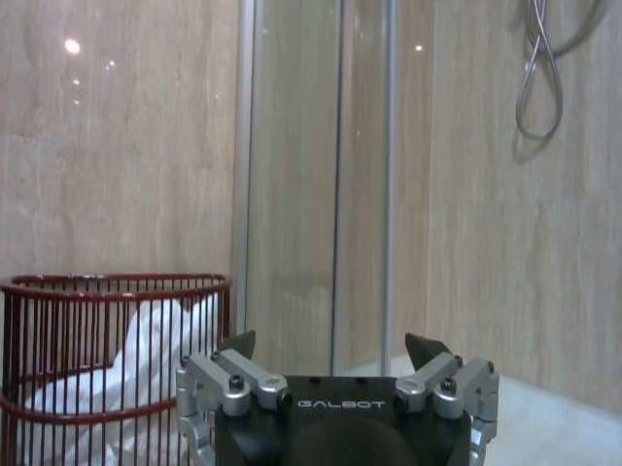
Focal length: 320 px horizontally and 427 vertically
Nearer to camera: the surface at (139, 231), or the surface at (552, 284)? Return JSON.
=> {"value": "surface at (139, 231)"}
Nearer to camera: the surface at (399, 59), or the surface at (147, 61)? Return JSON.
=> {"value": "surface at (147, 61)"}
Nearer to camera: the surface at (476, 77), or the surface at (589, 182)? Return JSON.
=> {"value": "surface at (589, 182)"}
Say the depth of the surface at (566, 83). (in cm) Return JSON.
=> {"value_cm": 94.3}
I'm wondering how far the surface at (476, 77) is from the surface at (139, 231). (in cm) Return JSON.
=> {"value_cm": 112.0}
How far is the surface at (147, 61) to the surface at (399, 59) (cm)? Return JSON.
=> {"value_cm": 80.2}
